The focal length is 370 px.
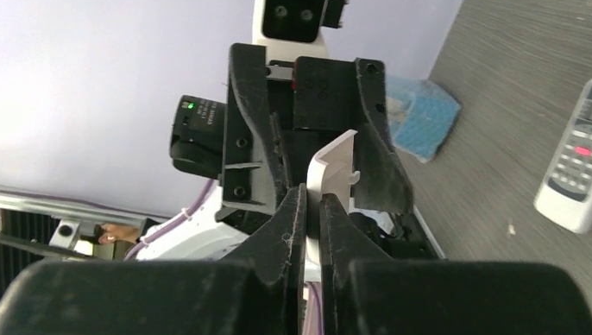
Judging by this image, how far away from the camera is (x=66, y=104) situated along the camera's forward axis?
2.289 feet

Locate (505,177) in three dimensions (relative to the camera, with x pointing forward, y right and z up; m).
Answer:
(0.412, 0.241, -0.012)

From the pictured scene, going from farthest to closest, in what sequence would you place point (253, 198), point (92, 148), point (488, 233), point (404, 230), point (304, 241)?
point (92, 148) → point (404, 230) → point (488, 233) → point (253, 198) → point (304, 241)

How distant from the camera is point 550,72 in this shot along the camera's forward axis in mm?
376

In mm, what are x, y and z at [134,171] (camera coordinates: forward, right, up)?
(776, -325, -7)

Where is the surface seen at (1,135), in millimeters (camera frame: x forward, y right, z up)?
(722, -544, 61)

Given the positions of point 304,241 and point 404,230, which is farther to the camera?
point 404,230

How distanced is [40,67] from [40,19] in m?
0.083

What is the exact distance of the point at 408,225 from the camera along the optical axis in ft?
1.902

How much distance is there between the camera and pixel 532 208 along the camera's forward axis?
0.368 m

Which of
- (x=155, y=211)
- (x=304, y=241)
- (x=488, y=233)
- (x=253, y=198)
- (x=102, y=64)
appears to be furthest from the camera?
(x=155, y=211)

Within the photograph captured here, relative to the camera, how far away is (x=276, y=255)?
0.271 feet

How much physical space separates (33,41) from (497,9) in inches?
28.66

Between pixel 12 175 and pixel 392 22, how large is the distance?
31.01 inches

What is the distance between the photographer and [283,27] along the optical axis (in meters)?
0.261

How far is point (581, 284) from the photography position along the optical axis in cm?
30.4

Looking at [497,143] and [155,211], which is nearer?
[497,143]

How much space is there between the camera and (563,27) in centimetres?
37.0

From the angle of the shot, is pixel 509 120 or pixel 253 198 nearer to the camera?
pixel 253 198

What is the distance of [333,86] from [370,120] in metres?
0.048

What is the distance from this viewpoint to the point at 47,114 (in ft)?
2.318

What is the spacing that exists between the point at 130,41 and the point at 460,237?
0.606 meters

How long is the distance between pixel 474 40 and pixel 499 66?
0.084 metres
